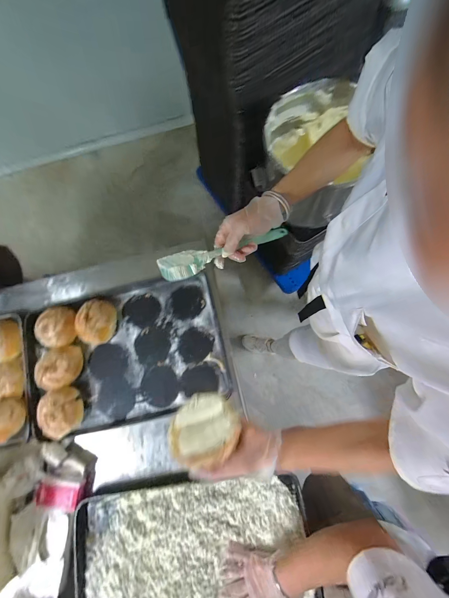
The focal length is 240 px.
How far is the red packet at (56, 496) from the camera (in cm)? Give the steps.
Edges: (35, 496), (80, 496)
Real span ≈ 12.1 cm
Span in the image = 80 - 35 = 45 px
Distance from the camera = focal length × real span / span in the image = 240 × 12.1 / 45 = 64.5 cm
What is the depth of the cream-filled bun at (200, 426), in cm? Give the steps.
Edges: (207, 392), (207, 470)
Real span ≈ 14.3 cm
Span in the image = 470 - 392 = 78 px
Distance from the camera = focal length × real span / span in the image = 240 × 14.3 / 78 = 44.0 cm
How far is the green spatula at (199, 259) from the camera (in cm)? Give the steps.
Edges: (159, 270), (287, 234)
Real span ≈ 25.4 cm
Span in the image = √((287 - 159)² + (270 - 234)²) = 133 px
Distance from the camera = focal length × real span / span in the image = 240 × 25.4 / 133 = 45.8 cm
